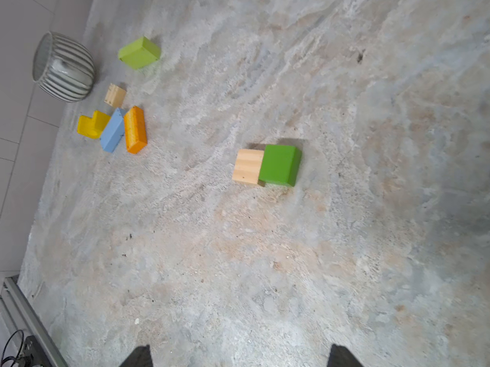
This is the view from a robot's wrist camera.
Input: Does the tan cube at (250, 157) lie off the gripper's aim line by more than 0.9 cm? Reply YES or NO.
Output: YES.
Input: Which lateral direction should the end effector move to get clear of the green block at (282, 157)?
Output: left
Input: which way vertically in the image should the gripper go to move toward the green block at (282, 157), down or up?
Output: up
